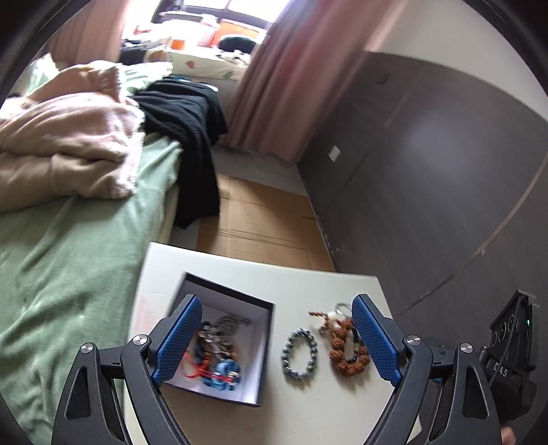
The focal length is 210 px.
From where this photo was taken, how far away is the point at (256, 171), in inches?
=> 55.5
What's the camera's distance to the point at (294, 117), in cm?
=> 131.8
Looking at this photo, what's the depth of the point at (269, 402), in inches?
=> 7.5
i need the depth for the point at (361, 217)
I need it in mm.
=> 946
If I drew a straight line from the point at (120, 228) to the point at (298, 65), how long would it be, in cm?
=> 140.0
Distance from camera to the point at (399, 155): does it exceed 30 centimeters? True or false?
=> true
